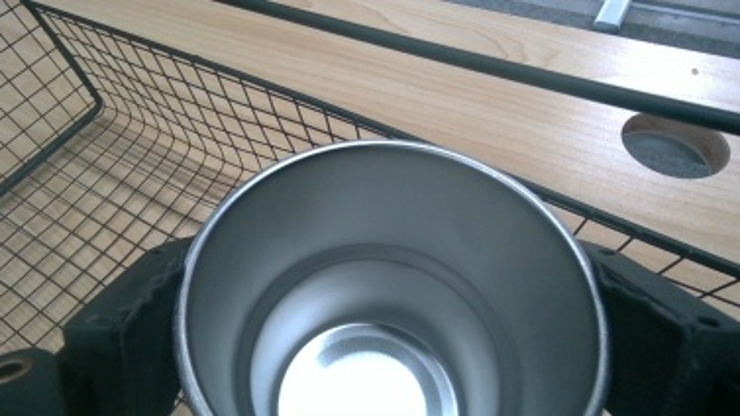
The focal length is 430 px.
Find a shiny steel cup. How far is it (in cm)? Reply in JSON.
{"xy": [389, 324], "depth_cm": 12.7}
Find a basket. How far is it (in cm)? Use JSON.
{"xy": [99, 132], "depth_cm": 27.2}
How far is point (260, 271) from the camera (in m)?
0.096
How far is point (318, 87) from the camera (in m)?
0.278
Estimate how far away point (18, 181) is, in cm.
25.4
